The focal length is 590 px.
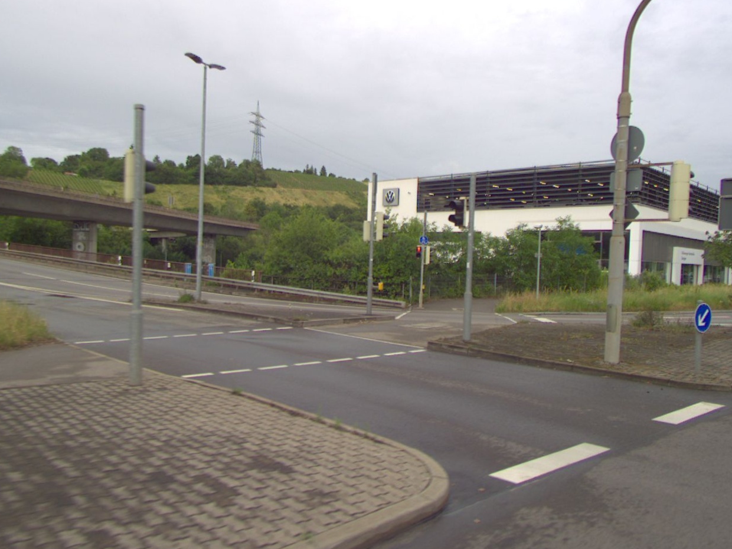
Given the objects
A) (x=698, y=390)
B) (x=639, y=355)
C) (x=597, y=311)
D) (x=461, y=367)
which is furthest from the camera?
(x=597, y=311)

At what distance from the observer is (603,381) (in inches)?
341

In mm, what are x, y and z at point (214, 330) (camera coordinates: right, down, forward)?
(-3504, 1235, 13259)

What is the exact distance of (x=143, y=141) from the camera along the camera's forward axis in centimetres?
678

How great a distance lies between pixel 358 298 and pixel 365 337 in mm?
16527

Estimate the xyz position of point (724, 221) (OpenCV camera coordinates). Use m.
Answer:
(10.82, -1.57, 18.84)

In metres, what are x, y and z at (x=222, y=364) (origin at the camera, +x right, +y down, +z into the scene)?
(-2.22, 1.34, 8.90)

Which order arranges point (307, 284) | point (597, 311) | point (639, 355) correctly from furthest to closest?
point (307, 284)
point (597, 311)
point (639, 355)

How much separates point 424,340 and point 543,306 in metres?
17.5

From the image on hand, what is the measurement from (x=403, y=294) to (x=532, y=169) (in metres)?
42.5

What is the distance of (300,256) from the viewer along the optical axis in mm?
32184

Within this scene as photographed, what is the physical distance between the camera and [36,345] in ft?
31.8

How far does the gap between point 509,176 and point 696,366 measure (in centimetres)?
6263

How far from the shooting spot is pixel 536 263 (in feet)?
121

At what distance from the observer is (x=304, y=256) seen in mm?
31988

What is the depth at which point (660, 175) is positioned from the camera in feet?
219

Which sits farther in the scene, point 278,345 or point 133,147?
point 278,345

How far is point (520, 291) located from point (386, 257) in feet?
31.8

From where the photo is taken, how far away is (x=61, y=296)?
21758 millimetres

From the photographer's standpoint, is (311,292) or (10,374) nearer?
(10,374)

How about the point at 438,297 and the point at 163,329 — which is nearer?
the point at 163,329

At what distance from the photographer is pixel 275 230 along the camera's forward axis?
32.6 meters

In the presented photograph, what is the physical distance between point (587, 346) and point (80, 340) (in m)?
9.73
